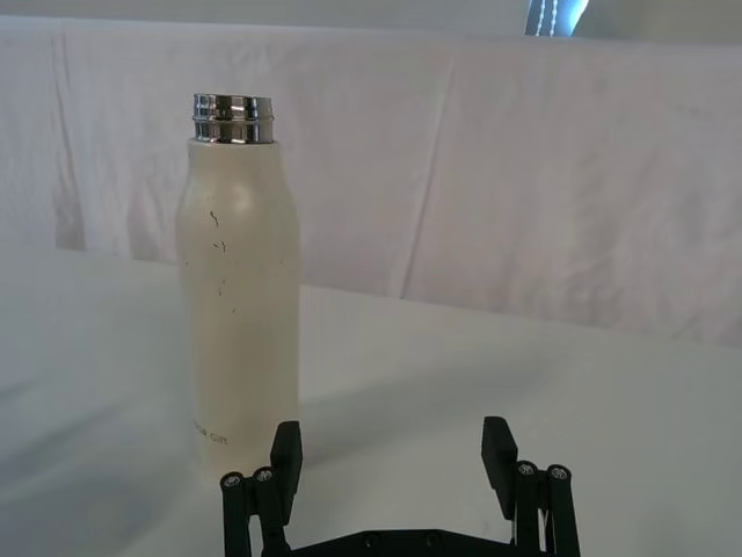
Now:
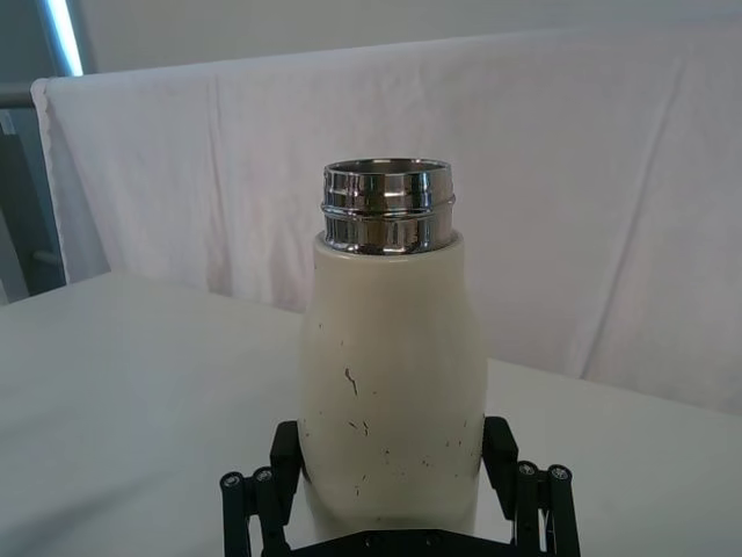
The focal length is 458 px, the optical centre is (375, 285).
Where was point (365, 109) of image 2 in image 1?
[219, 78]
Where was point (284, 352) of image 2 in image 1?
[148, 291]
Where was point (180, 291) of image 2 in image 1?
[27, 249]
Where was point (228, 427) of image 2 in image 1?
[101, 344]
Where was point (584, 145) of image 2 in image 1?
[394, 119]
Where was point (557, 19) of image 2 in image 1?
[382, 20]
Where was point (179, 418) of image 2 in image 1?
[49, 342]
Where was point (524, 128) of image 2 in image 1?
[351, 103]
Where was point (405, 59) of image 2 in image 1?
[253, 38]
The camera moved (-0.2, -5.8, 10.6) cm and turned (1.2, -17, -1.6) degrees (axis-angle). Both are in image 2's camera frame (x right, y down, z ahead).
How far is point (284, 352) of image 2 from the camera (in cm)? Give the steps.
Match in image 1: (148, 291)
Lens distortion: small
With the camera's turn undone = (148, 291) rotated by (-1.2, 17, 1.6) degrees = (299, 296)
Parallax in y = 296 - 352 = -56 px
Pixels from centre = 296 - 285 = 11 px
Depth = (focal length * move down - pixels from centre * move ahead) / parallax = (458 * (-5.8) - 11 * 10.6) / (-56) = (-2656.4 - 116.6) / (-56) = -2773 / (-56) = 49.5 cm
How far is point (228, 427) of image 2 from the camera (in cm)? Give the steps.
Match in image 1: (101, 344)
Lens distortion: small
With the camera's turn undone = (101, 344) rotated by (-1.2, 17, 1.6) degrees = (260, 341)
Parallax in y = 341 - 427 = -86 px
Pixels from centre = 341 - 285 = 56 px
Depth = (focal length * move down - pixels from centre * move ahead) / parallax = (458 * (-5.8) - 56 * 10.6) / (-86) = (-2656.4 - 593.6) / (-86) = -3250 / (-86) = 37.8 cm
